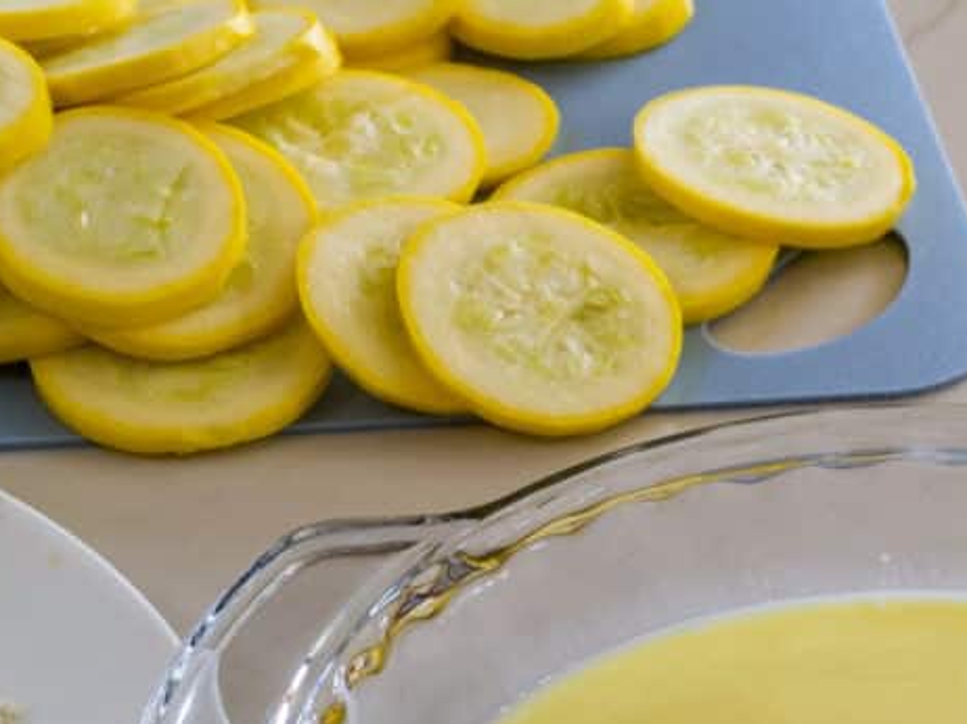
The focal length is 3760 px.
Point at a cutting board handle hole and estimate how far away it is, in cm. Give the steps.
Location: (817, 300)
Opposite edges: (716, 344), (907, 258)
Span in pixels = sqrt((907 - 716)^2 + (344 - 258)^2) = 209 px
Actual span: about 3.9 cm
Distance = focal length * actual span / span in pixels = 3760 * 3.9 / 209 = 70.2 cm
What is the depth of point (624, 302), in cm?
66.7
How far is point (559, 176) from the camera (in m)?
0.710
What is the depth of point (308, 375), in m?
0.666
